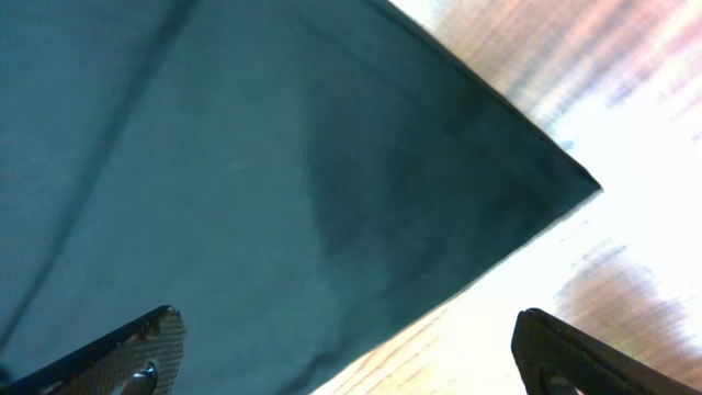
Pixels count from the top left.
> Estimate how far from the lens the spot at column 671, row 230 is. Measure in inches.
5.6 inches or so.
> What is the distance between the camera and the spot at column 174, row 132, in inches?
Estimated at 6.7 inches.
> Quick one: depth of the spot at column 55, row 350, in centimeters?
It's about 28.7 centimeters away.
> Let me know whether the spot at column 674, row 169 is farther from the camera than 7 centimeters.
Yes.
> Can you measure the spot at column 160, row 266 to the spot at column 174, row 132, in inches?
About 3.6 inches, straight-line.
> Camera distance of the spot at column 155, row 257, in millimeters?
The depth is 213 millimeters.
